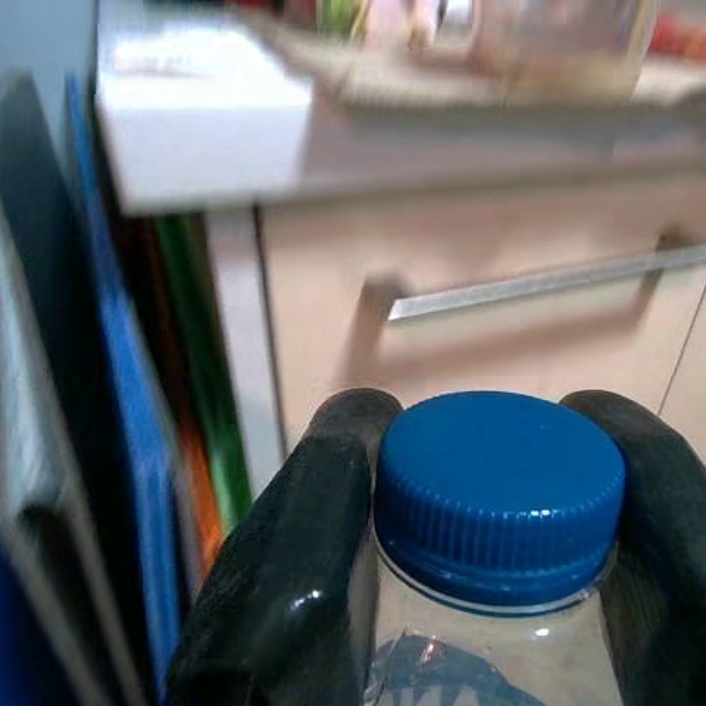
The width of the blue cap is 3 centimetres.
